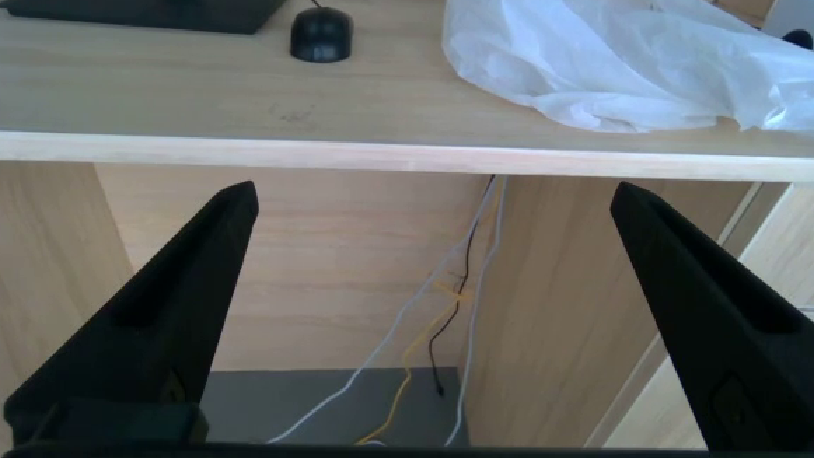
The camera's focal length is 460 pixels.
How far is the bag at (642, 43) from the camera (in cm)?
28.7
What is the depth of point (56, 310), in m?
0.71
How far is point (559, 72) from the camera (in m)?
0.31
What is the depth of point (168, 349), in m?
0.08
